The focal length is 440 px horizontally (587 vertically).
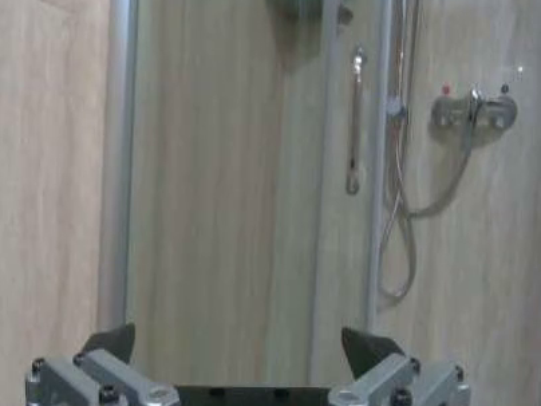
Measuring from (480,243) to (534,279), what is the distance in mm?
144

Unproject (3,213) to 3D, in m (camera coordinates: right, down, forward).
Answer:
(-0.383, 0.012, 0.583)

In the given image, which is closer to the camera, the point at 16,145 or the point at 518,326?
the point at 16,145

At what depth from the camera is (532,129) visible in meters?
1.264

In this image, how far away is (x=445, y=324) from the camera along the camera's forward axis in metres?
1.324

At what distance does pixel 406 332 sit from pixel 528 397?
1.037 feet

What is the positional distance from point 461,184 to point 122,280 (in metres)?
0.989

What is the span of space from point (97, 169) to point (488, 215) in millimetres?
1064

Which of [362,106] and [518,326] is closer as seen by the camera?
[362,106]

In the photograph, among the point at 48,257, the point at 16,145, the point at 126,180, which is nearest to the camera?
the point at 16,145

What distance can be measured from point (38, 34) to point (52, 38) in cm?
2.8

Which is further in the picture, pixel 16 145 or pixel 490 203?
pixel 490 203

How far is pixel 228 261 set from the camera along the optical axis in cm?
68.8

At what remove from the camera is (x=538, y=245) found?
125.3 cm

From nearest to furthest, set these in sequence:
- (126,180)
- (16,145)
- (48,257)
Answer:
(16,145), (48,257), (126,180)

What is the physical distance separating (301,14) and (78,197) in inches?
16.95

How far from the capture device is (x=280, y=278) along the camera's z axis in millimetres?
682

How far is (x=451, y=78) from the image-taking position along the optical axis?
4.355 feet

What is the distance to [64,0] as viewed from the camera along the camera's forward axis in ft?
2.172

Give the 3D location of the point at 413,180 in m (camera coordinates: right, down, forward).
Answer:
(0.419, -0.052, 1.354)

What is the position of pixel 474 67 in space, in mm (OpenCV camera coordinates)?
(575, -290, 1310)

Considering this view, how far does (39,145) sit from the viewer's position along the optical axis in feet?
2.076

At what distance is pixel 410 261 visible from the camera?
1.355 meters
